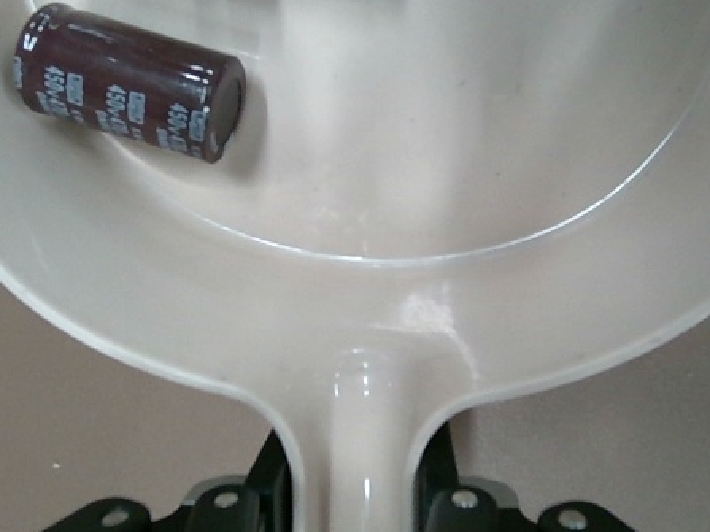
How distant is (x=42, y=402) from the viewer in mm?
240

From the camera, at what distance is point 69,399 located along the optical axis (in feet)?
0.779

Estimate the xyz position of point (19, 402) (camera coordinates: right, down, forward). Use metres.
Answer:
(-0.126, 0.051, 0.242)

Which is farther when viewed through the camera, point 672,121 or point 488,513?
point 672,121

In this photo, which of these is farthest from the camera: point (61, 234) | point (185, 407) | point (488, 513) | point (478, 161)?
point (185, 407)

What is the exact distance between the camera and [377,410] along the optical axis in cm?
14.5

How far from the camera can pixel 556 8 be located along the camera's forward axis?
169 mm

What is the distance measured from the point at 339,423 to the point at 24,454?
0.542ft

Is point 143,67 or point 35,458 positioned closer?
point 143,67

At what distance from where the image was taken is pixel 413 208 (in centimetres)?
18.9

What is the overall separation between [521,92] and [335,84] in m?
0.055

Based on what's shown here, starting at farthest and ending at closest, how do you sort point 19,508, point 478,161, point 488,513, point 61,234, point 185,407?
1. point 19,508
2. point 185,407
3. point 478,161
4. point 61,234
5. point 488,513

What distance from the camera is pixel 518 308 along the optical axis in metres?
0.161

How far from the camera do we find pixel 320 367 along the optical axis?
0.155 m

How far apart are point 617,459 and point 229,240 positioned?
145 millimetres

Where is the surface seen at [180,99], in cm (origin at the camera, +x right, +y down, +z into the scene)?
(-4.6, -4.4, 16.5)

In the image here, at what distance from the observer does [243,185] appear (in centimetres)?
19.3

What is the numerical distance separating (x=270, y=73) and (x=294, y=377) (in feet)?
0.299

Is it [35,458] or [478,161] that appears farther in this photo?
[35,458]

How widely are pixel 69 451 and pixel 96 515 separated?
145 mm

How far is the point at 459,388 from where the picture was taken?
0.474 feet

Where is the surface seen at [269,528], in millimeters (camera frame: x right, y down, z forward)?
(-17, 53, 128)

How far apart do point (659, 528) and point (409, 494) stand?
0.119 meters
